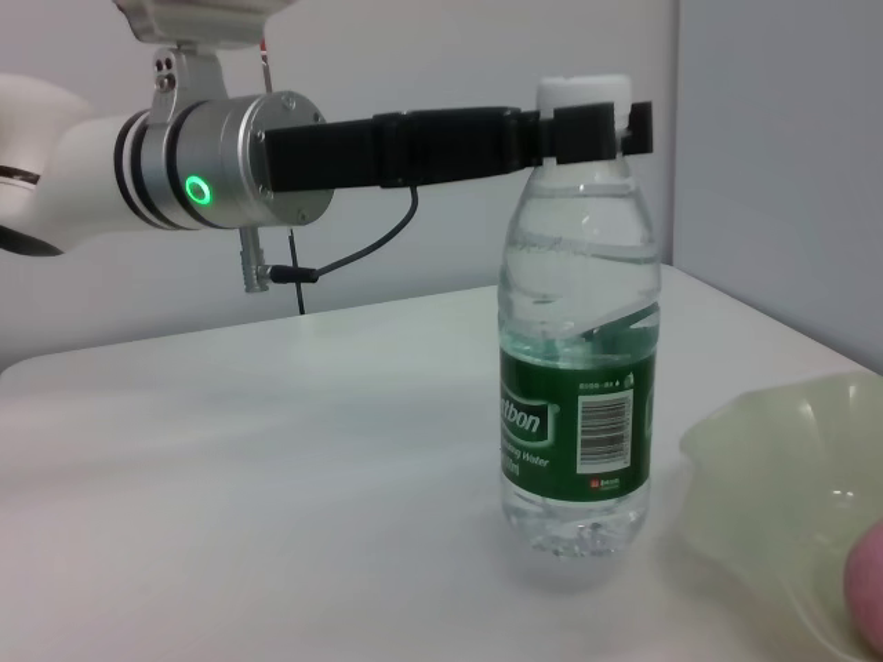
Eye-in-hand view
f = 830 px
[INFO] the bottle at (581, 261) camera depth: 31.0 centimetres
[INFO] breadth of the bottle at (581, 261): 6.1 centimetres
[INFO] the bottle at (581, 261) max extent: 16.3 centimetres
